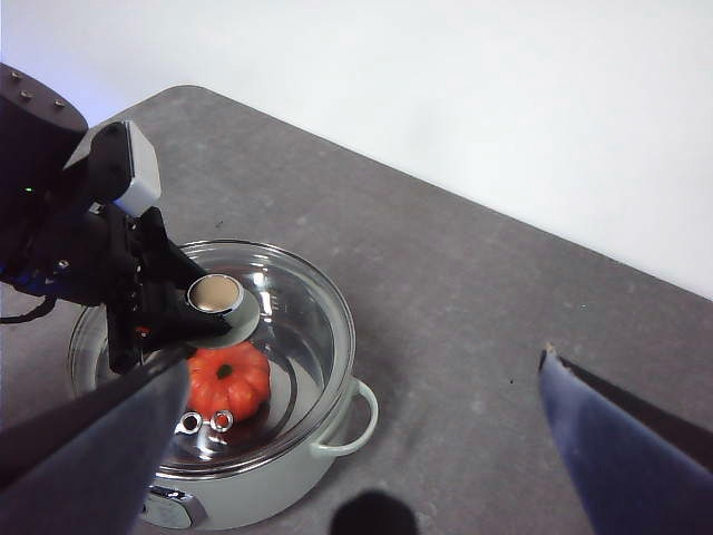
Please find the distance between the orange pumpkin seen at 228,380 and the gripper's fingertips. 34.4 cm
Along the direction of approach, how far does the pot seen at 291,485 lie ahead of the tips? 21.3 cm
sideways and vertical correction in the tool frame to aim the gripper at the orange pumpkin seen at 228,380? left: 12.0 cm / down: 18.4 cm
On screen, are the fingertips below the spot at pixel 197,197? yep
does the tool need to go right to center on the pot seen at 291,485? nope
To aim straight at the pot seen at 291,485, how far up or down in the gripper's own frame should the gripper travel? down: 25.3 cm
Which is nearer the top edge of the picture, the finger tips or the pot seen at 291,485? the finger tips
